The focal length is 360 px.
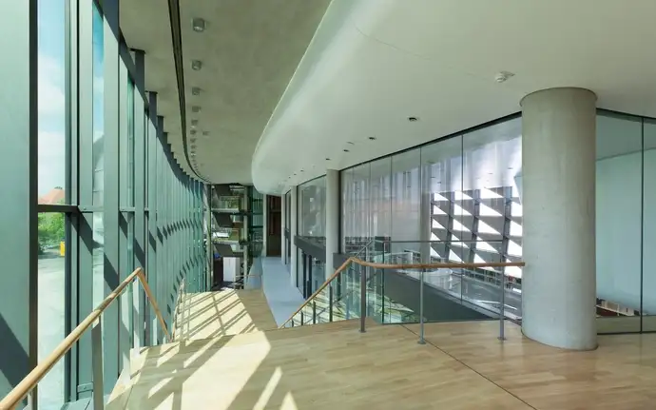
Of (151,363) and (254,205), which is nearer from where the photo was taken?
(151,363)

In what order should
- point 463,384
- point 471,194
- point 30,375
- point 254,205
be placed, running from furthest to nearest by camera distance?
point 254,205, point 471,194, point 463,384, point 30,375

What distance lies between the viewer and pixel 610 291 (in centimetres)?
505

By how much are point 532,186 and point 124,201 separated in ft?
16.0

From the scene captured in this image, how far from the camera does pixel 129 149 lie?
517 centimetres

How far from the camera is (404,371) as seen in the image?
10.3 ft

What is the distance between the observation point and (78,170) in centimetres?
305

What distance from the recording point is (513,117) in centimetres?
486

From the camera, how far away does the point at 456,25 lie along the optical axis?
254 cm

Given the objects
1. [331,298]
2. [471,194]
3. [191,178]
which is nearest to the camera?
[331,298]

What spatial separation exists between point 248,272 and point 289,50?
2559 centimetres

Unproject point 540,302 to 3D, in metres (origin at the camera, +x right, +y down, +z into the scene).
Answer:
(2.24, 1.03, 3.82)

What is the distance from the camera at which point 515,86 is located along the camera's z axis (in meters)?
3.68

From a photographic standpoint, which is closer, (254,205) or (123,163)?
(123,163)

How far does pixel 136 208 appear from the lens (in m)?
5.16

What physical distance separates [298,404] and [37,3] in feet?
9.37

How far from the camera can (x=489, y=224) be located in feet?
29.7

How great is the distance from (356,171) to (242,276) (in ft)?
74.3

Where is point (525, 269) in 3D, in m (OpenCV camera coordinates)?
(2.19, 0.72, 4.03)

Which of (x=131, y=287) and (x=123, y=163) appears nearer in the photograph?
(x=131, y=287)

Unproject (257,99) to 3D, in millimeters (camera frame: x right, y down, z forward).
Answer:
(-1324, -1973, 6773)

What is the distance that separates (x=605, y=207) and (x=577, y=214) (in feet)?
5.59

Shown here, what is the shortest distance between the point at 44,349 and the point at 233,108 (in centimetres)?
573
